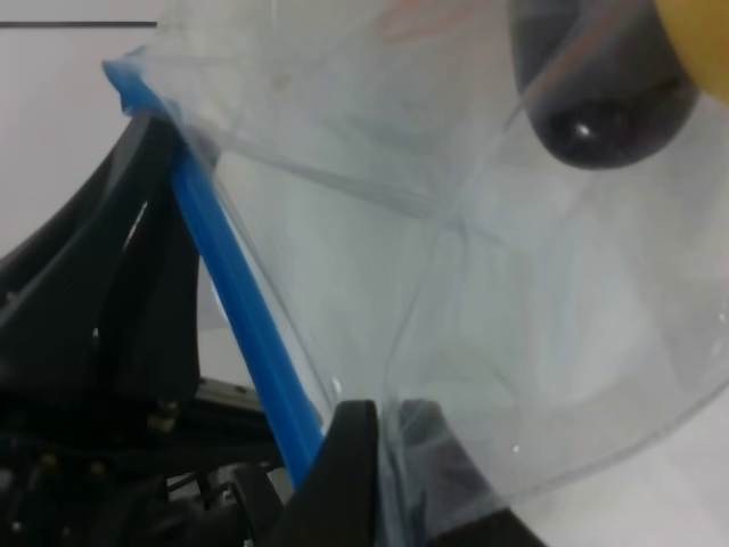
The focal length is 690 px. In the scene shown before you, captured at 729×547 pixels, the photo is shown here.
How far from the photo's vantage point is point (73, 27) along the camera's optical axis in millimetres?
671

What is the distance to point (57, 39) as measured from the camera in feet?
2.216

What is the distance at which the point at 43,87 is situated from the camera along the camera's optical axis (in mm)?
702

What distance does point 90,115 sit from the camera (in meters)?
0.735

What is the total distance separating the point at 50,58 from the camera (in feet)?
2.248

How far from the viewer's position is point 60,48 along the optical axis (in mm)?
682

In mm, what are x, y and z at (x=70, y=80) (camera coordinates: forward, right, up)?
(704, -299, 195)

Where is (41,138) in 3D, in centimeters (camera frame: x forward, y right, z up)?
(73.7, -34.2, 14.3)

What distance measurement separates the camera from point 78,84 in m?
0.709

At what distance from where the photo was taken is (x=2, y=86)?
68.8 centimetres

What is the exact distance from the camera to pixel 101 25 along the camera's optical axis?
680 millimetres
